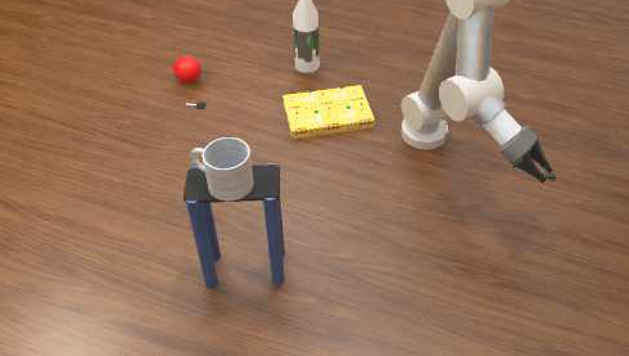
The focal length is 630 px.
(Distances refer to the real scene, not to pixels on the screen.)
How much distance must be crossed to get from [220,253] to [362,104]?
61.1 centimetres

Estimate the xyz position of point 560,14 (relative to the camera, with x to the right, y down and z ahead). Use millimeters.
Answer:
(875, -580, 2154)

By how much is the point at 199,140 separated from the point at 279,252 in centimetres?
53.6

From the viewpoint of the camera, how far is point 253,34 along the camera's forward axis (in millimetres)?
2093

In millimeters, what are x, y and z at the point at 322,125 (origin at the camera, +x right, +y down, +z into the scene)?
(23, -145, 1730)

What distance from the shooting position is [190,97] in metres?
1.869

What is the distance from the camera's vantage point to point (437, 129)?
169.1cm

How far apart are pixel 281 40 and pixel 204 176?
93.4 cm

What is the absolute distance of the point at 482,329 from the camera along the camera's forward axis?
132.2 centimetres

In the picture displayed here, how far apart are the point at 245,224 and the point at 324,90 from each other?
511mm

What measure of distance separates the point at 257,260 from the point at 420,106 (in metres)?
0.564

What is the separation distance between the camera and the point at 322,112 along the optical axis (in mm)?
1768

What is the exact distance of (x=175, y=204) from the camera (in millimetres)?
1581

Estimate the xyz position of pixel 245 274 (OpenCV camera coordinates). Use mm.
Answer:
(-152, 213, 1435)

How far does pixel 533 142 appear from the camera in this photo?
133.1 centimetres

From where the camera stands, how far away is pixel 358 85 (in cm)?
184.9

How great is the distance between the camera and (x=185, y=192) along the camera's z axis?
1227 millimetres

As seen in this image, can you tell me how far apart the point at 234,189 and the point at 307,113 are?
0.624m
